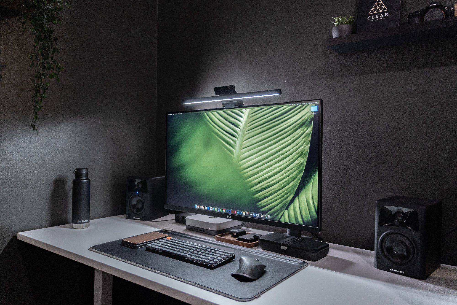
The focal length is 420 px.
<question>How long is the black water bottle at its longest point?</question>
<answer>close to 0.25 meters</answer>
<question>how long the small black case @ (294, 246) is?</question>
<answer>Roughly 0.24 meters at its longest.</answer>
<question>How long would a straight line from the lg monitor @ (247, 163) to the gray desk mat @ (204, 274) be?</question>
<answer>Estimated: 0.48 meters.</answer>
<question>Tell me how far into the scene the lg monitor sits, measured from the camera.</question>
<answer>1.57 meters from the camera.</answer>
